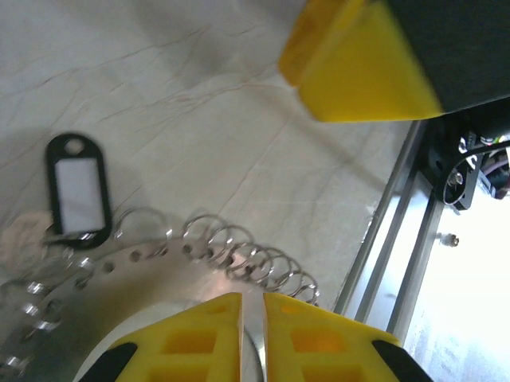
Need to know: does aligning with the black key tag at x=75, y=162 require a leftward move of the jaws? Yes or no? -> Yes
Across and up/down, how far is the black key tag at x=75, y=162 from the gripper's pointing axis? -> Left by 2.9 inches, up by 1.1 inches
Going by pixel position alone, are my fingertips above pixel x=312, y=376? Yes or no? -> Yes
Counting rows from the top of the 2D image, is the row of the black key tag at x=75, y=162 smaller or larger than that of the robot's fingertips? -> Smaller
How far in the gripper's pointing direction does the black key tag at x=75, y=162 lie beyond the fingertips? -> 2.0 inches
